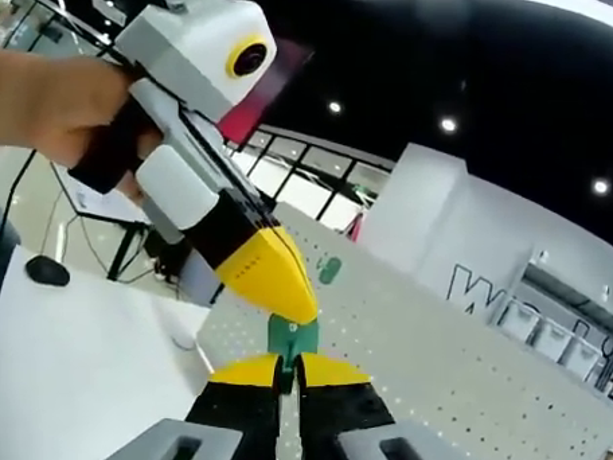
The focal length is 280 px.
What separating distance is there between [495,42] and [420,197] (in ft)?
5.502

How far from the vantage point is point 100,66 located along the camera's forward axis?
9.4 cm

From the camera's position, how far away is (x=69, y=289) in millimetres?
401

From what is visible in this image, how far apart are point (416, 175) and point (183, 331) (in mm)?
2743

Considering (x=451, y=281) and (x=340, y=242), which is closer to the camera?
(x=340, y=242)

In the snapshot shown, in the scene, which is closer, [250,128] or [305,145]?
[250,128]

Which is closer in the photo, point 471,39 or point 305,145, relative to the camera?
point 471,39

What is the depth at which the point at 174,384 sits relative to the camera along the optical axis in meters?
0.403

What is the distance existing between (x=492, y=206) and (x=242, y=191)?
117.69 inches

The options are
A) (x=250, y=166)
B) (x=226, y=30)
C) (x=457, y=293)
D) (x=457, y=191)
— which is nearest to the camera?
(x=226, y=30)

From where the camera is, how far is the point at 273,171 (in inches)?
205.50

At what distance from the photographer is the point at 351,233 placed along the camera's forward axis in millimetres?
2872

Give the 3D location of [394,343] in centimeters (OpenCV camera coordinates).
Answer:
(11.8, 15.0, 34.3)

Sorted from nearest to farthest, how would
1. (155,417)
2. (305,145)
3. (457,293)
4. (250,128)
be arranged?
(155,417), (250,128), (457,293), (305,145)

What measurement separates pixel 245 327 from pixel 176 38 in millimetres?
488

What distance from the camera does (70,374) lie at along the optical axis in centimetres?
25.4

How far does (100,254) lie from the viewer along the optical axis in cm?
191.3

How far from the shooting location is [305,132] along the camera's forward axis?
5107 millimetres

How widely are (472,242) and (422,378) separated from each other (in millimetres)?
2599

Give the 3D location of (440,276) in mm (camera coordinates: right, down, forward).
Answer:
(1299, 452, 2521)

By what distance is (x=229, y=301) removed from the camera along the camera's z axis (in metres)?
0.547

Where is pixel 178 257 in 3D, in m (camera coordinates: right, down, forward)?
(-1.209, 0.268, 2.491)

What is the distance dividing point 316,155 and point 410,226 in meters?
2.584
